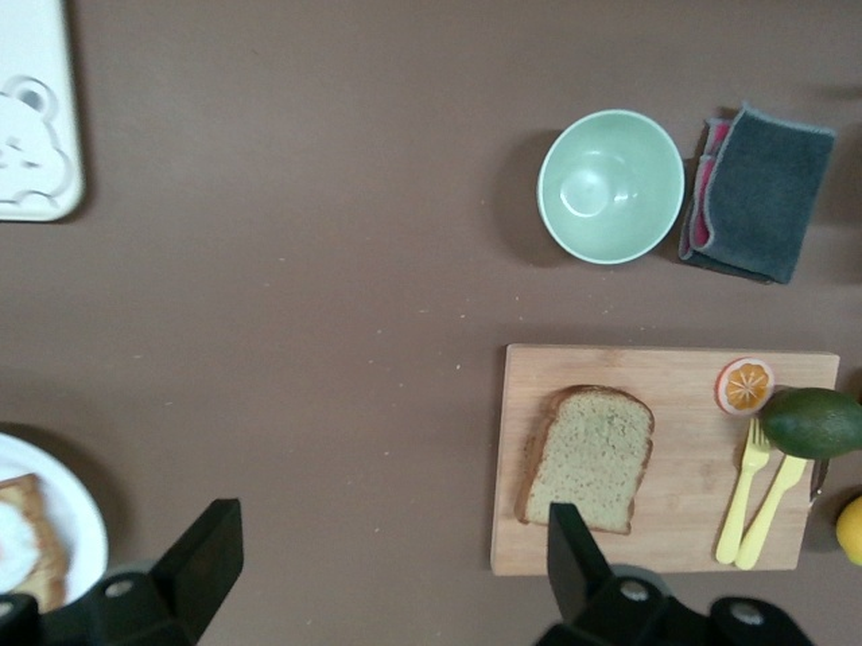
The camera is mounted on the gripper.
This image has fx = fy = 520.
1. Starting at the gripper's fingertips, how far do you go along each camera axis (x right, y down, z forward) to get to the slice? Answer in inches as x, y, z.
(6.1, 2.5, 12.6)
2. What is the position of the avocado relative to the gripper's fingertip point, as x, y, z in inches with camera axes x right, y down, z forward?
(13.4, 1.0, 11.3)
